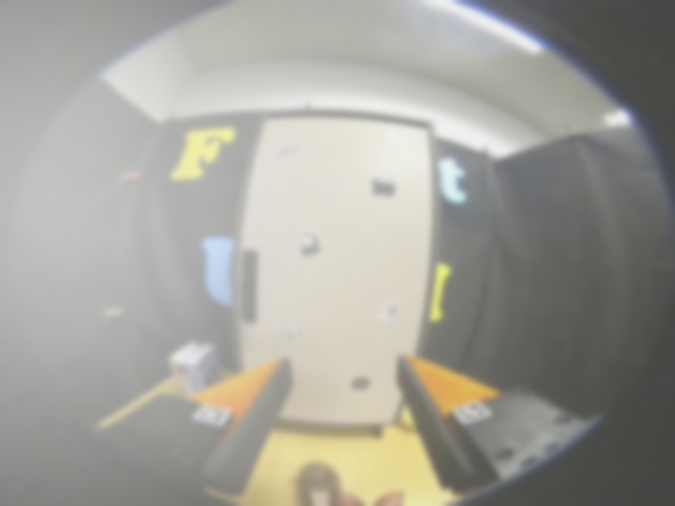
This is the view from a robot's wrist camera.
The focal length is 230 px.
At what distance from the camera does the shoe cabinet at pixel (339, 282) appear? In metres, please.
0.398 m
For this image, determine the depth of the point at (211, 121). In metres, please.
0.836 m
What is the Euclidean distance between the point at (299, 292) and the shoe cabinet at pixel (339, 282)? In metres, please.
0.075 m
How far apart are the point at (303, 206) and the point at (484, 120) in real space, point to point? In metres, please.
1.547 m
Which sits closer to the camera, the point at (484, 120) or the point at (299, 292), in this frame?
The point at (299, 292)
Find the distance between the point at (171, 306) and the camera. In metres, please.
0.787 m
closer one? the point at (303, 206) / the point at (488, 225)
The point at (303, 206)
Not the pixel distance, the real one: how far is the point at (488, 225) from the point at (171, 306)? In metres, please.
1.552 m
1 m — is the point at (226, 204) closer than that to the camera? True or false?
True
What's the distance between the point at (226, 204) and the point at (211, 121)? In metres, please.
0.555 m
